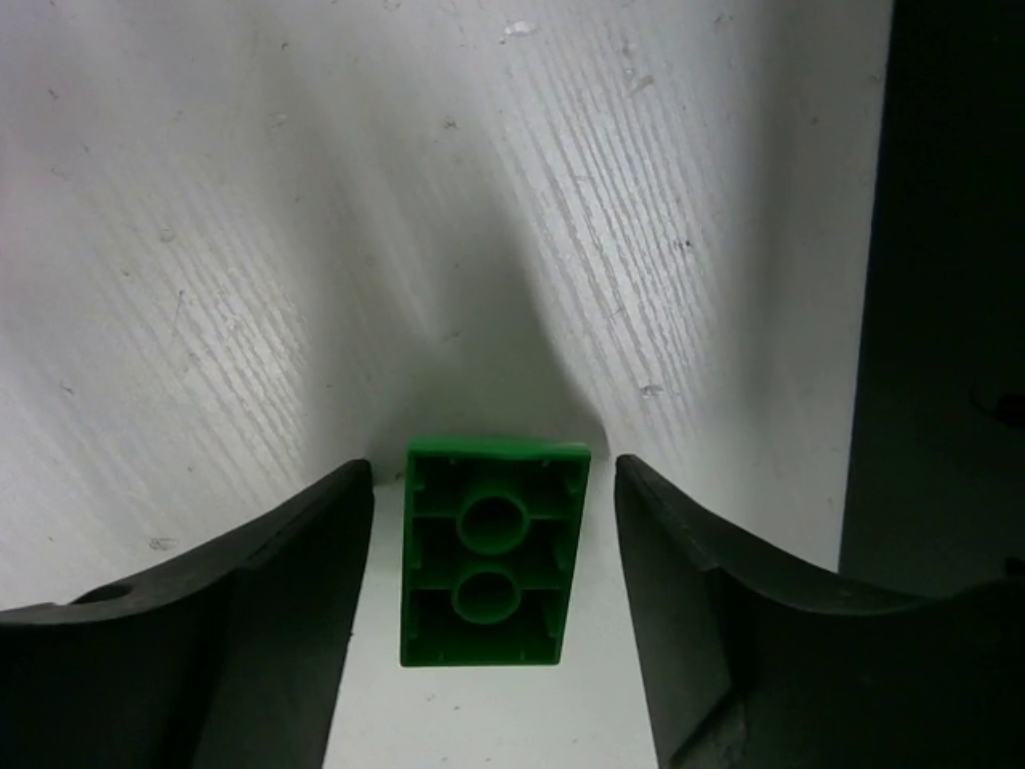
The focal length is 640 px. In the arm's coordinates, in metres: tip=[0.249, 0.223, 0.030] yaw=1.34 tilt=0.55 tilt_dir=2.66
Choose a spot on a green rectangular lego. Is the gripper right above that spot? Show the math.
Green rectangular lego: pixel (492, 505)
Where the gripper would land: (493, 470)
Gap right in the image ≈ -0.001 m
Gap up in the image ≈ -0.003 m
Image right, in the arm's axes = (cos(yaw), sin(yaw)) = (cos(1.34), sin(1.34)) = (0.229, 0.973)
Image up, in the arm's axes = (-sin(yaw), cos(yaw)) = (-0.973, 0.229)
Move = gap right × image right + gap up × image up = -0.001 × (0.229, 0.973) + (-0.003) × (-0.973, 0.229) = (0.003, -0.002) m
Goal = tip + move = (0.249, 0.223) + (0.003, -0.002) = (0.252, 0.221) m
Distance to move = √(0.003² + (-0.002)²) = 0.004 m
Lined up (within 0.02 m)? 0.004 < 0.02, so yes
